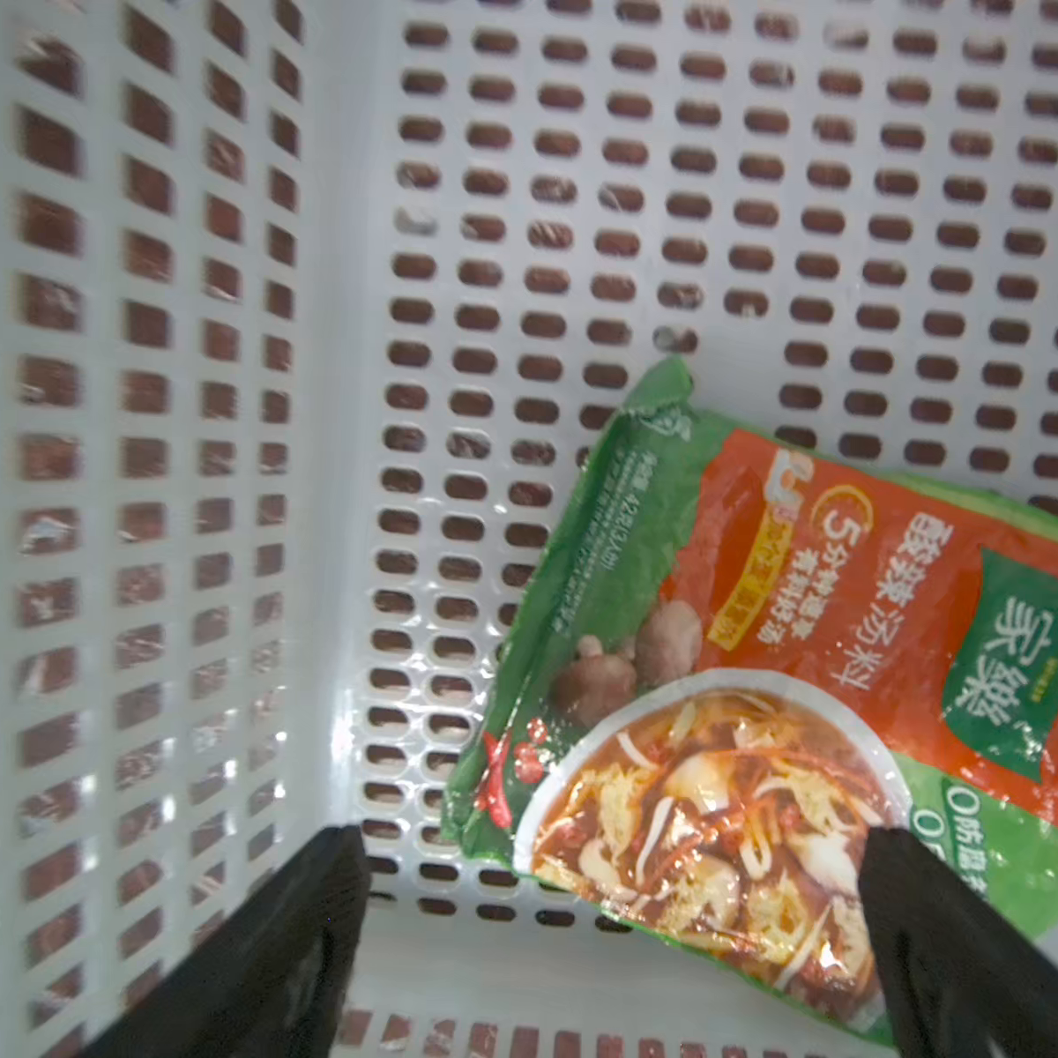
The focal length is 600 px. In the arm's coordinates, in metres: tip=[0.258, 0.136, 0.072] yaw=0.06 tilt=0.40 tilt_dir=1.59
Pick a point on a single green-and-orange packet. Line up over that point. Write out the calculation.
Single green-and-orange packet: at (786, 688)
Spot straight below the gripper: (609, 743)
Error right in the image: about 0.042 m
Error up in the image: about 0.011 m
Image right, in the arm's axes = (cos(yaw), sin(yaw)) = (cos(0.06), sin(0.06)) = (0.998, 0.060)
Image up, in the arm's axes = (-sin(yaw), cos(yaw)) = (-0.060, 0.998)
Move = error right * image right + error up * image up = 0.042 * (0.998, 0.060) + 0.011 * (-0.060, 0.998) = (0.041, 0.013) m
Target = tip + move = (0.258, 0.136) + (0.041, 0.013) = (0.299, 0.149) m
Distance to move = sqrt(0.041^2 + 0.013^2) = 0.043 m
Lined up before the move (within 0.02 m)? 0.043 >= 0.02, so no
